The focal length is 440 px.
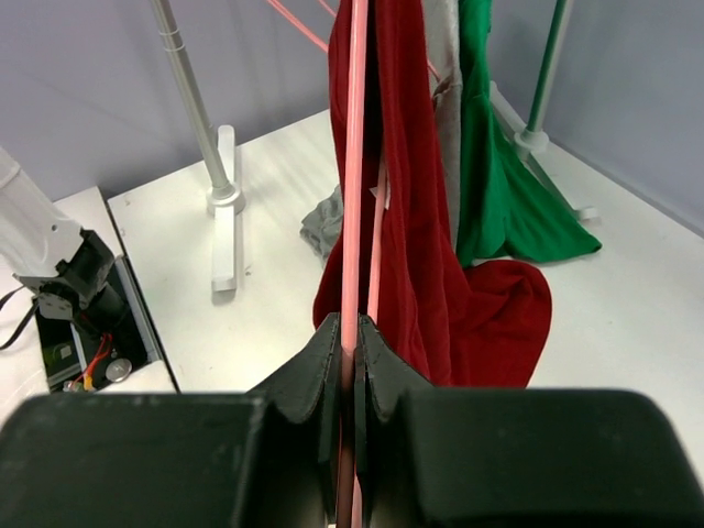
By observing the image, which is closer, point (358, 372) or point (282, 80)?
point (358, 372)

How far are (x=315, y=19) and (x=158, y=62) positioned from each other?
27.6 cm

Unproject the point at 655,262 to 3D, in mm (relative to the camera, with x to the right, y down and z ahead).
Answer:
(414, 0, 578)

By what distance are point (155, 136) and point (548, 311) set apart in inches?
26.58

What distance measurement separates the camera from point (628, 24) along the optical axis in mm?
597

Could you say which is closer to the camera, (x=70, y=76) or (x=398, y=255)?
(x=398, y=255)

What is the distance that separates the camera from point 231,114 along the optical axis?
0.789 metres

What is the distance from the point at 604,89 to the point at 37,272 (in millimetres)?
803

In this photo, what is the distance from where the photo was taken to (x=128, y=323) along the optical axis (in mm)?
562

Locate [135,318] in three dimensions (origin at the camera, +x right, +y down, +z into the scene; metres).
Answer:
(-0.282, 0.075, 0.571)

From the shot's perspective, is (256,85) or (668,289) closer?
(668,289)

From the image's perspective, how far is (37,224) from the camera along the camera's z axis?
1.364ft

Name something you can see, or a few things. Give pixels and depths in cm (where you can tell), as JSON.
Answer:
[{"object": "shirt", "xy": [407, 165]}, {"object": "green garment", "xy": [495, 165], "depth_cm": 42.3}]

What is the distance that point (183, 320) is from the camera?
1.866 ft

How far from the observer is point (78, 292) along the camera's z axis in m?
0.466

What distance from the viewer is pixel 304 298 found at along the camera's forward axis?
1.897ft

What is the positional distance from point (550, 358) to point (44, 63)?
76.7 cm

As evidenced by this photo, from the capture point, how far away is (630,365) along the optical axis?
0.491 meters
